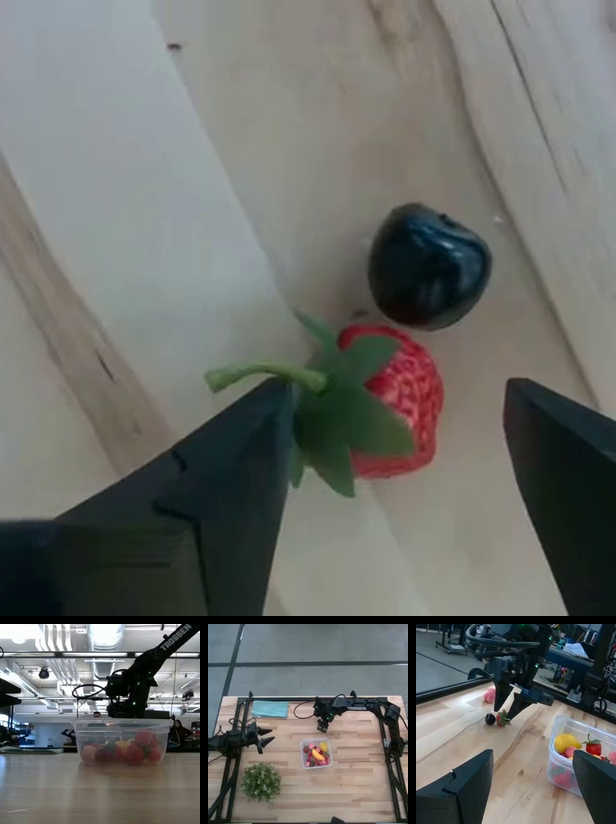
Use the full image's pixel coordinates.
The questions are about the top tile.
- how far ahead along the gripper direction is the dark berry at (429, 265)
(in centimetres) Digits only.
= 0.7
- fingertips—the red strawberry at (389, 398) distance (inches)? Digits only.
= 0.2
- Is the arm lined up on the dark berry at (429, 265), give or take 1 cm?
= no
